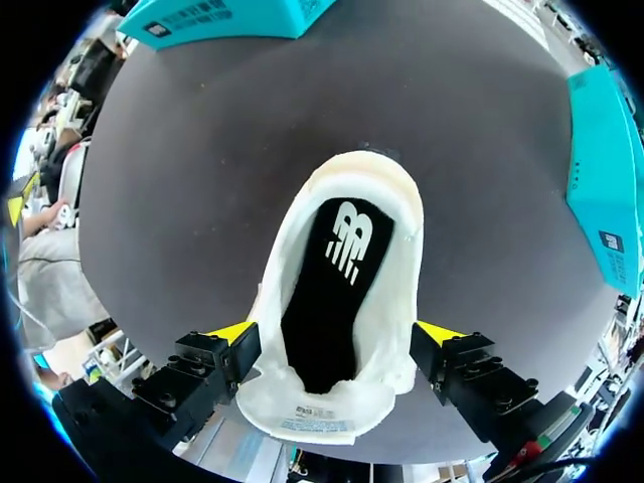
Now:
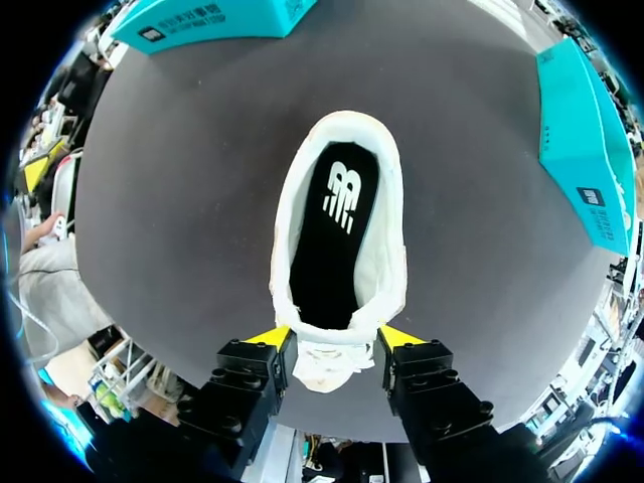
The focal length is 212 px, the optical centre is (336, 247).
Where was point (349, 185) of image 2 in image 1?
[358, 231]
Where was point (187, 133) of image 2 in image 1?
[188, 142]
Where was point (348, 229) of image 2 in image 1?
[352, 280]
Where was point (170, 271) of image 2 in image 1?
[167, 283]
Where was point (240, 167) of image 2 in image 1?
[240, 188]
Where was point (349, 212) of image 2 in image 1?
[355, 262]
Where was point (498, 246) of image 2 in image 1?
[509, 292]
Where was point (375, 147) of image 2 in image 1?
[389, 209]
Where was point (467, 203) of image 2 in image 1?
[484, 248]
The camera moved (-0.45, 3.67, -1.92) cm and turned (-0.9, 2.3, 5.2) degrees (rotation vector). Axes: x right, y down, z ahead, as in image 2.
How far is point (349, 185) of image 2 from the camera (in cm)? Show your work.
Match in image 1: (358, 231)
Lens distortion: small
Without the rotation = (358, 231) rotated by (0.9, -2.3, -5.2) degrees = (348, 226)
Disparity in y = 226 - 185 = 41 px
Pixels from centre = 226 - 247 = -21 px
Depth = (focal length * move down - pixels from centre * move ahead) / disparity = (212 * 3.67 - (-21) * (-1.92)) / 41 = (778.04 - 40.32) / 41 = 737.72 / 41 = 18.0 cm
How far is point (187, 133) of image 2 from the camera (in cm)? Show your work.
Match in image 1: (188, 142)
Lens distortion: too large to triangulate
Estimated depth: about 20.4 cm
